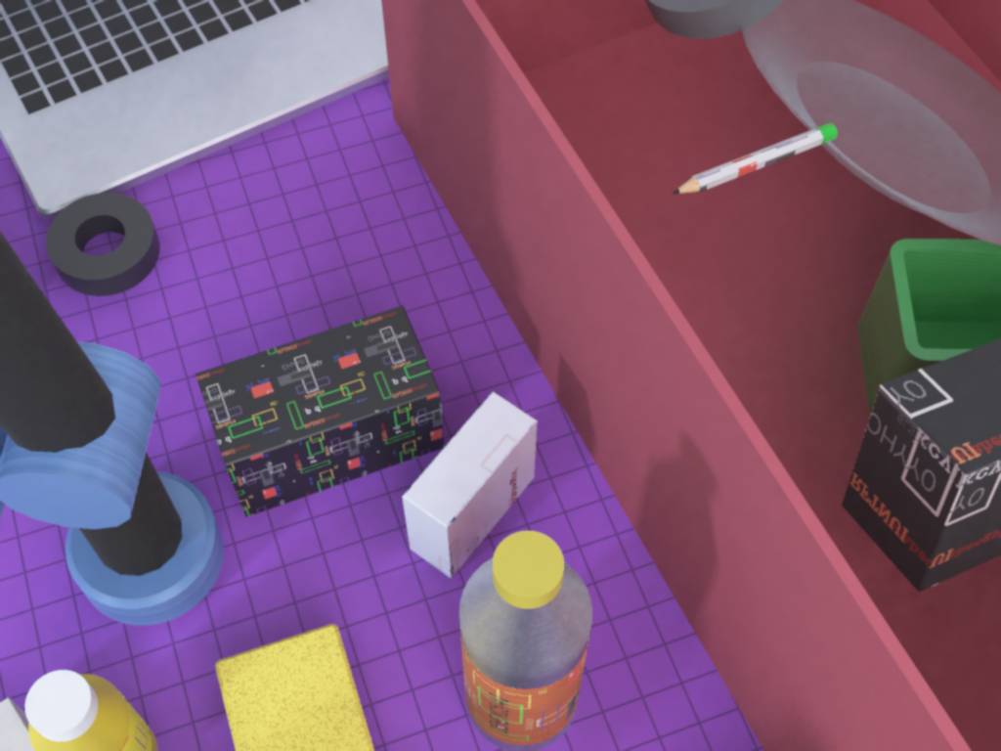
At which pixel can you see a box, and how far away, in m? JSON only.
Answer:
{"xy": [324, 410], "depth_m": 0.736}

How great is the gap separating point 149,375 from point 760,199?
439mm

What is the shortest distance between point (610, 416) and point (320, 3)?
418mm

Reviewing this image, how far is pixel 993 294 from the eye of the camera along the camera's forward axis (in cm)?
81.3

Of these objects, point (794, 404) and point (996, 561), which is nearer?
point (996, 561)

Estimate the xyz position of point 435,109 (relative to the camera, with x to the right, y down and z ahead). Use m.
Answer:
(-0.040, -0.162, 0.816)

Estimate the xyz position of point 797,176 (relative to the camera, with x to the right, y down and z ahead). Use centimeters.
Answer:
(19.9, -13.3, 90.1)

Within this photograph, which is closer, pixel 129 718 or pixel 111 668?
pixel 129 718

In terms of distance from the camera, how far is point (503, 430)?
0.726 meters

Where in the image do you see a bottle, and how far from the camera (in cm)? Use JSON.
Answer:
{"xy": [524, 642], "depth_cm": 58.5}

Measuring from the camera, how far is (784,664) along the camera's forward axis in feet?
2.071

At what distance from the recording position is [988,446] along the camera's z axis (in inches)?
24.36

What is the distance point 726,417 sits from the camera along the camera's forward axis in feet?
1.884

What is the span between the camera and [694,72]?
37.24 inches

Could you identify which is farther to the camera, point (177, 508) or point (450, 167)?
point (450, 167)

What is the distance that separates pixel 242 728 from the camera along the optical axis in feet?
2.246

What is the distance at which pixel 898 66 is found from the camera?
884mm

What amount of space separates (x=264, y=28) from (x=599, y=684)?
1.706 ft

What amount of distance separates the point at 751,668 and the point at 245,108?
1.663 ft
